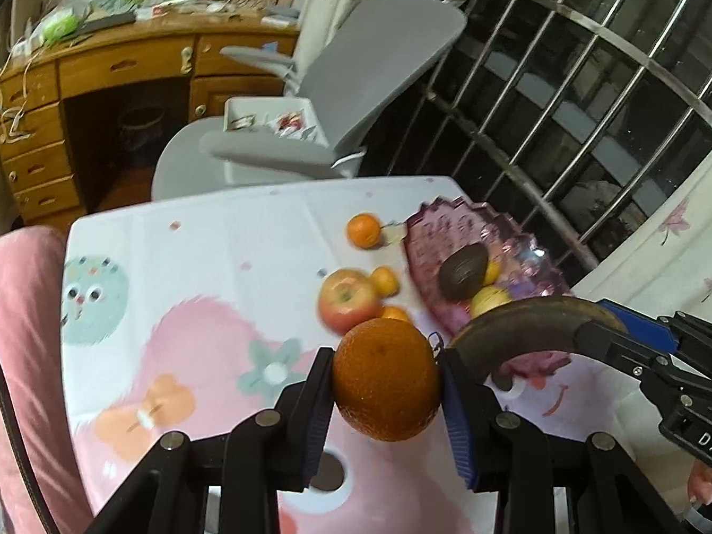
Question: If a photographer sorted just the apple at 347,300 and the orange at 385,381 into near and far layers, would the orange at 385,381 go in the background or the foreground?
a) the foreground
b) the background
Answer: a)

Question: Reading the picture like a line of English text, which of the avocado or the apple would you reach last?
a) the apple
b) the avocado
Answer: b)

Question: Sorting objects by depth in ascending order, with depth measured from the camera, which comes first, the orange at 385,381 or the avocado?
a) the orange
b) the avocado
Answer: a)

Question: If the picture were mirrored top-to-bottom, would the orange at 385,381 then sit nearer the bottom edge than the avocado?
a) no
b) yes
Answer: a)

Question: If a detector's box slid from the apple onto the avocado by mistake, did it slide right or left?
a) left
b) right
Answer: b)

